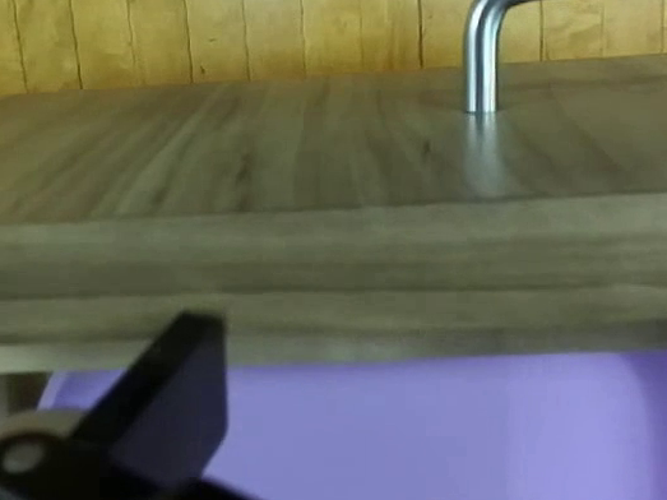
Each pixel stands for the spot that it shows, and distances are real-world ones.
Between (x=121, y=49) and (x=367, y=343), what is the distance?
0.813 m

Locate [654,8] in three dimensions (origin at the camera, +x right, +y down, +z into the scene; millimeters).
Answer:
(296, -224, 882)

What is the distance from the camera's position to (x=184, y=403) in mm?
131

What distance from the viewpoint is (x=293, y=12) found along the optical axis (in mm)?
893

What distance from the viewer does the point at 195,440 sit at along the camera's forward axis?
0.134m

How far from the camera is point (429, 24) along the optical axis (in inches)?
35.17

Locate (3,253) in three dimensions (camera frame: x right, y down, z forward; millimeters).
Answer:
(-53, 1, 146)

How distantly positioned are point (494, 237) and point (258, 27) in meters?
0.790

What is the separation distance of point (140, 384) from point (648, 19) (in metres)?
0.856

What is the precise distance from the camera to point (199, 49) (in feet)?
2.960

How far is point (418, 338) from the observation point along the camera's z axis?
148 millimetres

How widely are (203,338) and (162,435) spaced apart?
27 millimetres

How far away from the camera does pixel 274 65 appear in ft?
2.969

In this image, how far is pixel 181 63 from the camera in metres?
0.906

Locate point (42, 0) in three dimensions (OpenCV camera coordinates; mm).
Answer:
(-286, -245, 895)

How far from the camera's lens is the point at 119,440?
0.361 feet

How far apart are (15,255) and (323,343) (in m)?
0.051
